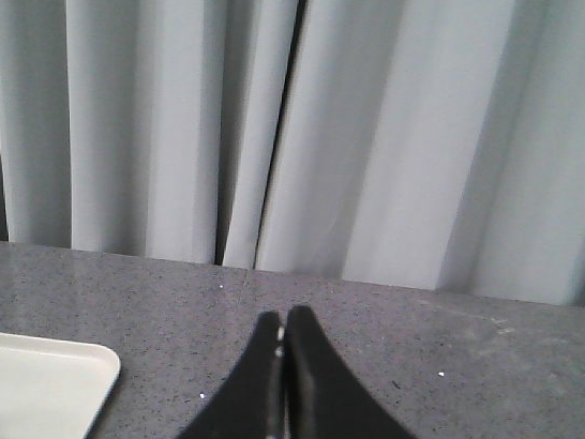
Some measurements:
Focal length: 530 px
Input: Looking at this photo, what's the depth of the spot at pixel <481, 24> in centimetres?
Output: About 57.0 centimeters.
Input: How far away from the viewer does the spot at pixel <310, 72> sit in centimetres?
Output: About 58.7 centimeters.
Input: Work out how far the spot at pixel <449, 208> is from the camera's viewpoint. Give it in centimetres.
Output: About 64.6 centimeters.
Input: Along the optical axis, what's the offset from the spot at pixel <429, 337> to the spot at pixel <320, 254> in centimetres?
Output: About 12.3 centimeters.
Input: How much distance separates the camera from the spot at pixel <265, 76> in centimetres?
Output: About 58.9 centimeters.
